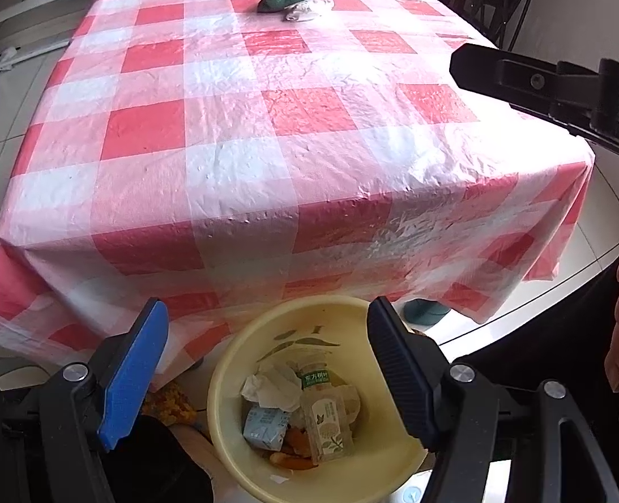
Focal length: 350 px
The surface at (336, 260) lies at roughly 25.6 cm from the camera.
The surface at (110, 288) lies at roughly 21.2 cm from the camera.
The surface at (137, 384) lies at roughly 8.8 cm from the camera.
The surface at (531, 279) lies at roughly 40.5 cm from the camera.
The surface at (203, 149) lies at roughly 19.9 cm from the camera.
